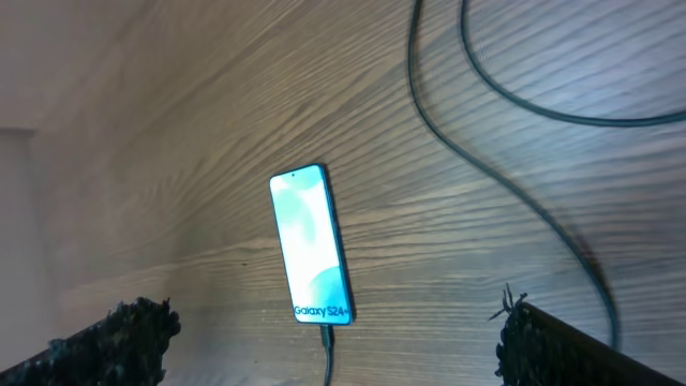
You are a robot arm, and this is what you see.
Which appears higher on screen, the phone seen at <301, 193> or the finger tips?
the phone seen at <301, 193>
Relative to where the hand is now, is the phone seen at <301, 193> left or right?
left
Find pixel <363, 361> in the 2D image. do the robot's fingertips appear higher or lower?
higher
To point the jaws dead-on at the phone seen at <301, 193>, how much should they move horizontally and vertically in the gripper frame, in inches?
left: 1.6, down: 3.0
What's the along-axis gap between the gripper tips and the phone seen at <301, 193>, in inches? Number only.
9.8
